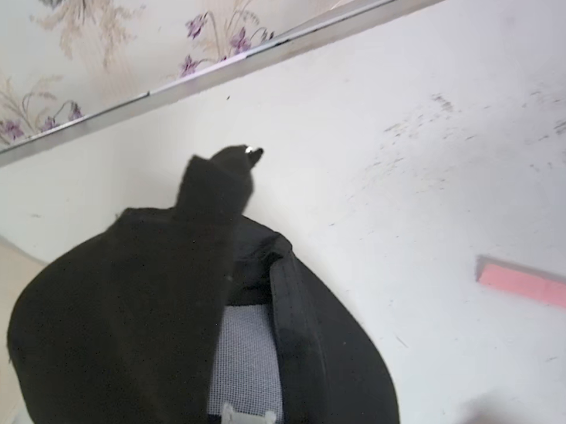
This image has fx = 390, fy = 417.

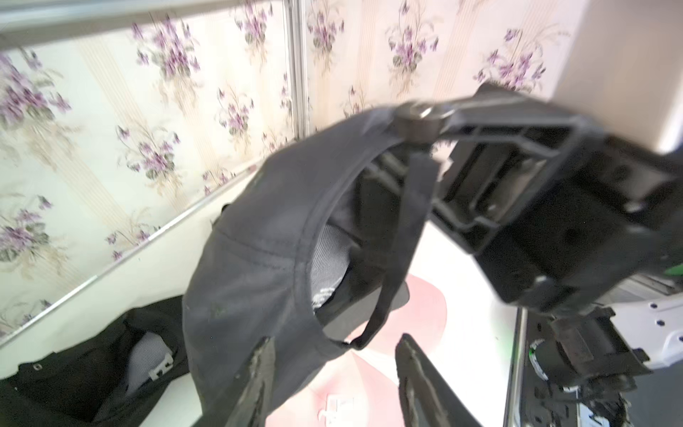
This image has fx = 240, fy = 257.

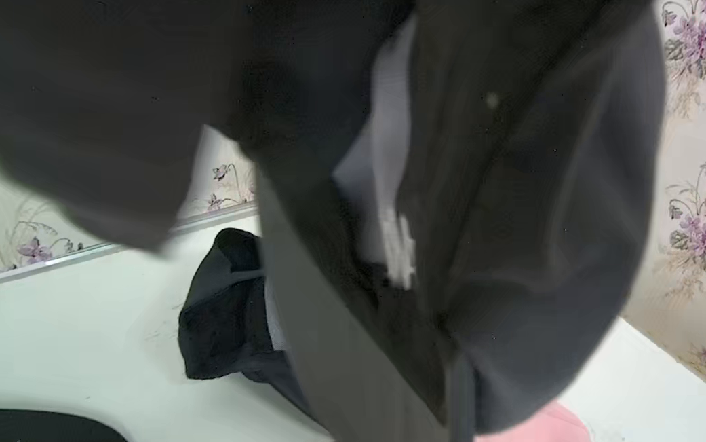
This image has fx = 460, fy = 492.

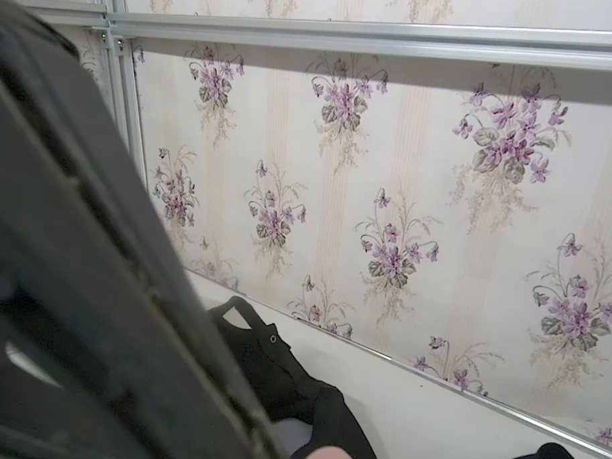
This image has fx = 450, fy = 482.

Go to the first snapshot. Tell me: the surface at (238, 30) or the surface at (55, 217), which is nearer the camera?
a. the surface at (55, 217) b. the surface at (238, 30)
a. the surface at (55, 217)
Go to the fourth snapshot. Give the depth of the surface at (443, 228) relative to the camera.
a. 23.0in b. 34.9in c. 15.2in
a. 23.0in
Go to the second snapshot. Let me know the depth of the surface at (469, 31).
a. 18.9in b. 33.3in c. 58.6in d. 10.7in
a. 18.9in
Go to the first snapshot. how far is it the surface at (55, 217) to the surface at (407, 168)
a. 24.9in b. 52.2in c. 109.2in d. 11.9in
d. 11.9in
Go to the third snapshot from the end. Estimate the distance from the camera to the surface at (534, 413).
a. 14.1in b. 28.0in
a. 14.1in
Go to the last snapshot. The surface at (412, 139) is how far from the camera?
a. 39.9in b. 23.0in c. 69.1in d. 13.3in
b. 23.0in
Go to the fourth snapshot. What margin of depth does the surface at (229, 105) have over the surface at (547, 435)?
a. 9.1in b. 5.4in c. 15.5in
a. 9.1in
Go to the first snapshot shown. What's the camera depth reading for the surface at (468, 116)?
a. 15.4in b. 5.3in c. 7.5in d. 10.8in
a. 15.4in
